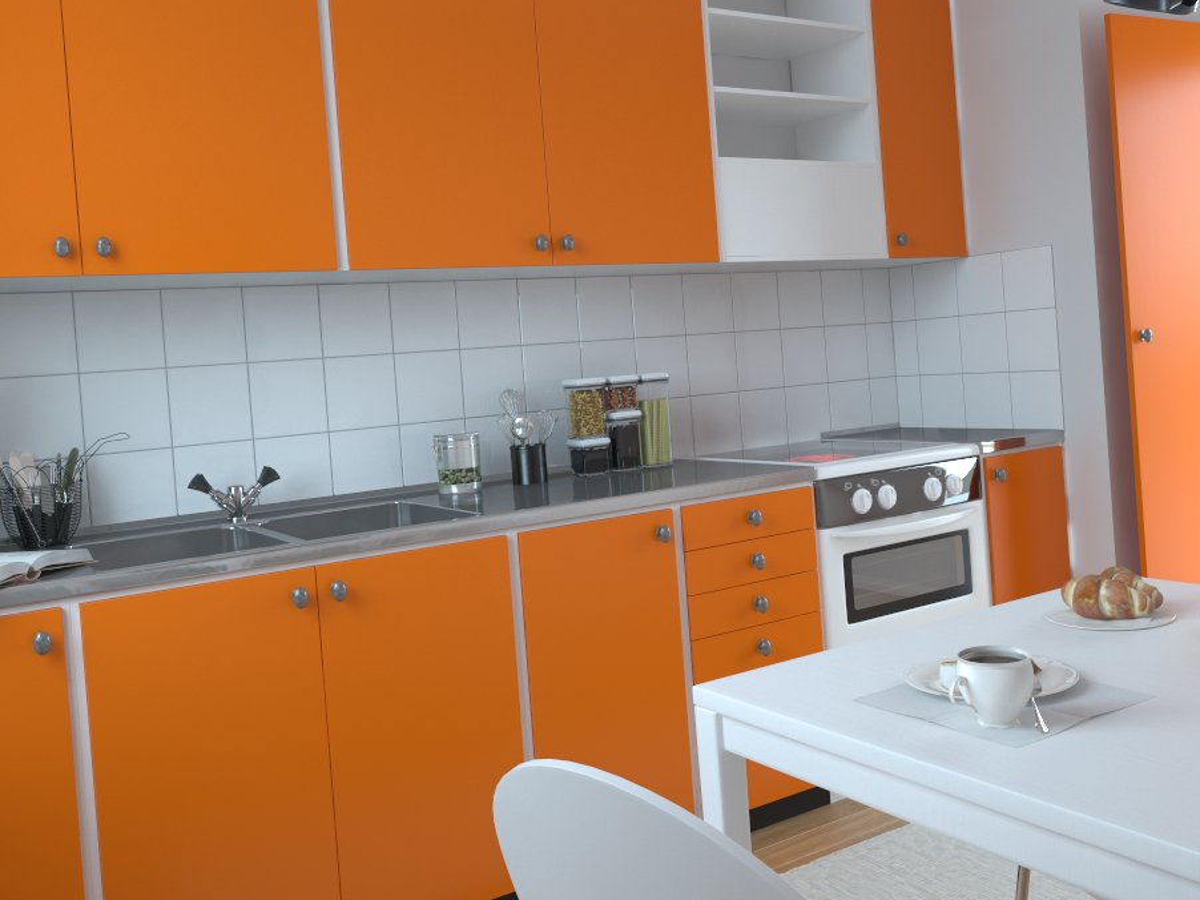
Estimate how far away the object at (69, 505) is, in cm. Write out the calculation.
Edges: (82, 470), (55, 544)
Real size ≈ 16.9 cm
Size in pixels = sqrt((82 - 55)^2 + (544 - 470)^2) = 79 px
Focal length ≈ 1180 px
Depth = focal length * real size / size in pixels = 1180 * 16.9 / 79 = 252.4 cm
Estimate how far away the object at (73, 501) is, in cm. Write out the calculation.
Edges: (80, 468), (68, 542)
Real size ≈ 16.2 cm
Size in pixels = sqrt((80 - 68)^2 + (542 - 468)^2) = 75 px
Depth = focal length * real size / size in pixels = 1180 * 16.2 / 75 = 254.9 cm
